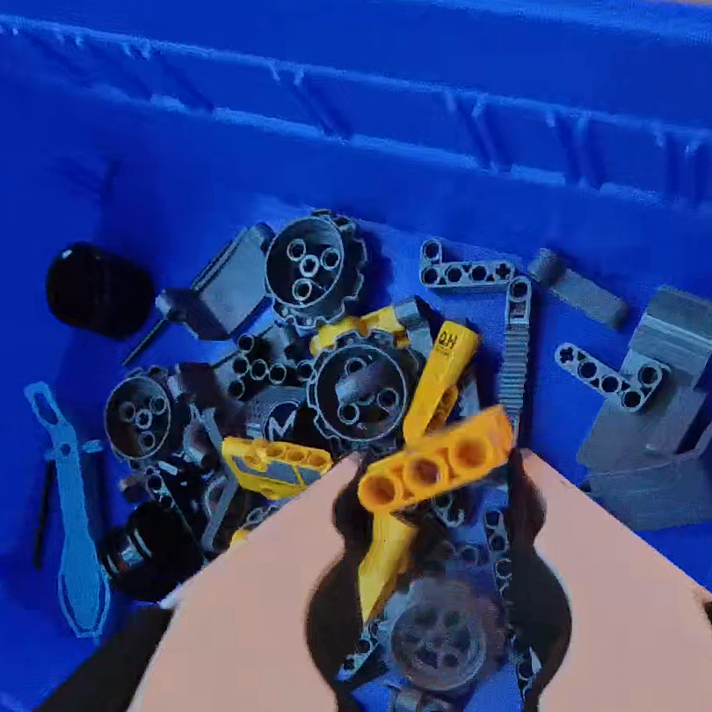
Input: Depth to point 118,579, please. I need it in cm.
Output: 25.2
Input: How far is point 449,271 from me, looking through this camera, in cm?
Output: 23.6
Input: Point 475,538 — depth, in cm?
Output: 21.3
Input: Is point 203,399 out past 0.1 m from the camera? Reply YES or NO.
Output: YES
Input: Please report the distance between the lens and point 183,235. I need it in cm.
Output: 29.7
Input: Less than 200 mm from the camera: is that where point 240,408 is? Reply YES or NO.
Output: NO
